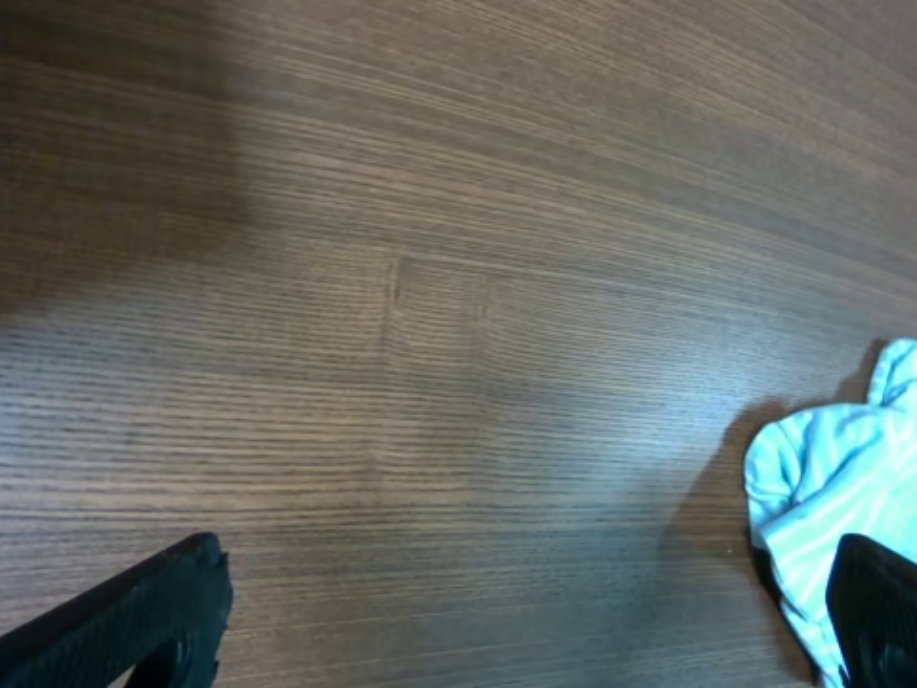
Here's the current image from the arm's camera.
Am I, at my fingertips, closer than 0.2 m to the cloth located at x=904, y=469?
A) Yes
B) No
B
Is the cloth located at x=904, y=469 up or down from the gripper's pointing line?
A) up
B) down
B
